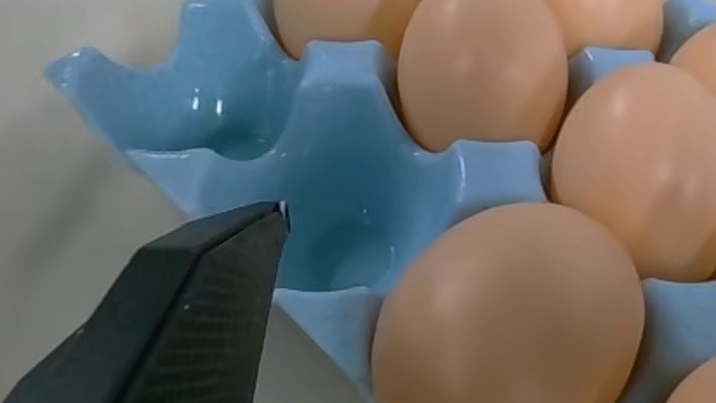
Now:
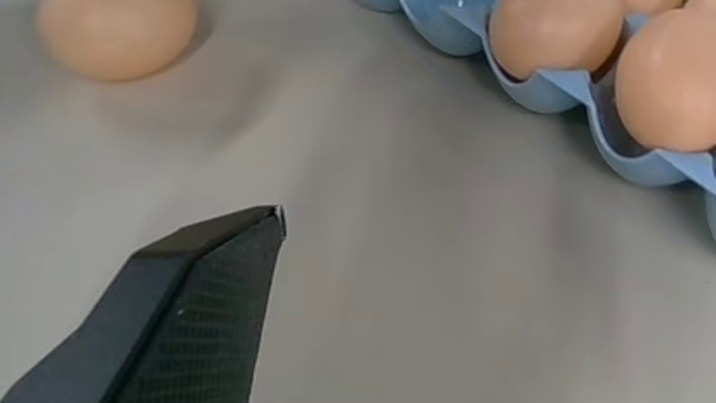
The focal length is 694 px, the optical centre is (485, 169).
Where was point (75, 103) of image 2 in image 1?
out of view
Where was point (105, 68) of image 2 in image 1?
out of view
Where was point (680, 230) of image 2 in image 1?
out of view
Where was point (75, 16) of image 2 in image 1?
out of view
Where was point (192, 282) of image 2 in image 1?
on the gripper
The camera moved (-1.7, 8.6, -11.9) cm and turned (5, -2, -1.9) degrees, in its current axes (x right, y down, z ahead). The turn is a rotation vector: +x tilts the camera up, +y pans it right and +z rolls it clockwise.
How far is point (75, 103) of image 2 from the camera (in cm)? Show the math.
Match in image 1: out of view, so can't triangulate
Depth by eye ≈ 24.4 cm
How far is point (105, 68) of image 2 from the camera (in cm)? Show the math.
Match in image 1: out of view, so can't triangulate
Depth by eye ≈ 23.1 cm
